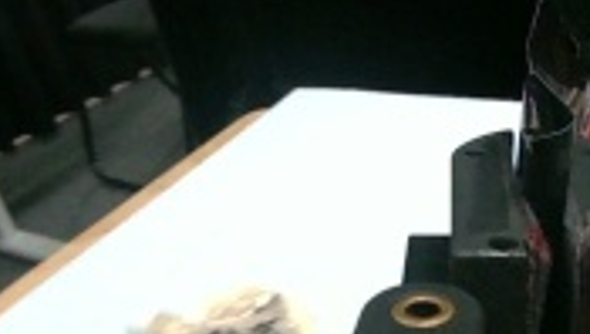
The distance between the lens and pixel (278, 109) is 28.3 in.
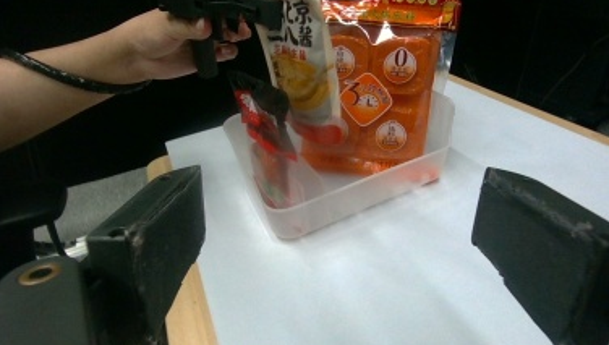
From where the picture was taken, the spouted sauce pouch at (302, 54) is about 11.6 in away.
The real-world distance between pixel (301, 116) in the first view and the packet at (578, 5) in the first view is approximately 23.7 in.
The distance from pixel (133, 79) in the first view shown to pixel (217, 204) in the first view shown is 90.6 in.
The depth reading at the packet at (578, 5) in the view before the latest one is 3.8 in.
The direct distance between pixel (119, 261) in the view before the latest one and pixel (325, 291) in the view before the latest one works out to 6.5 in.
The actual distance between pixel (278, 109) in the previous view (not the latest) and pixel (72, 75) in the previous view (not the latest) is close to 77.8 in.
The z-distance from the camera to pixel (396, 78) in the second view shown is 15.5 in.
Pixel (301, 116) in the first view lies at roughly 27.4 in from the camera.
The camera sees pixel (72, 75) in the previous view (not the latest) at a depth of 100.9 in.
